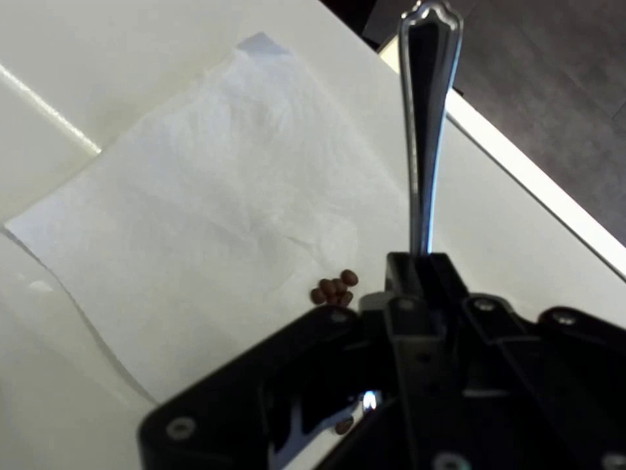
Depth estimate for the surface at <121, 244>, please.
The surface at <121, 244> has a depth from the camera of 27.0 cm.
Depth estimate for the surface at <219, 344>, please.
The surface at <219, 344> has a depth from the camera of 27.4 cm.
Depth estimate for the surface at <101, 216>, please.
The surface at <101, 216> has a depth from the camera of 26.9 cm.
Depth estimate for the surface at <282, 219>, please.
The surface at <282, 219> has a depth from the camera of 27.8 cm.
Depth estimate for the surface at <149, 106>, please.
The surface at <149, 106> has a depth from the camera of 27.2 cm.
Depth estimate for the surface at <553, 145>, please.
The surface at <553, 145> has a depth from the camera of 121.1 cm.
